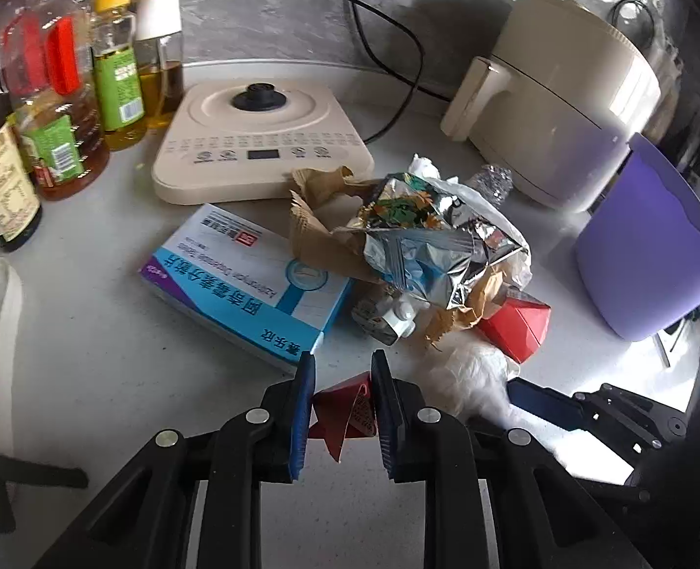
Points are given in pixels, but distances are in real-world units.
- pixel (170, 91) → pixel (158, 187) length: 16.7 centimetres.
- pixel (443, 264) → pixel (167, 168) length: 19.0 centimetres.
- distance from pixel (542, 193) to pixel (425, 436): 34.0 centimetres.
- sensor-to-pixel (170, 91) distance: 23.1 centimetres.
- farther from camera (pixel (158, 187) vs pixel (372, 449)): Pixel (158, 187).
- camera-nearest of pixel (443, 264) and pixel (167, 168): Pixel (443, 264).
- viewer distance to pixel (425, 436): 7.2 centimetres.
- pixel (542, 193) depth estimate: 29.5 centimetres.
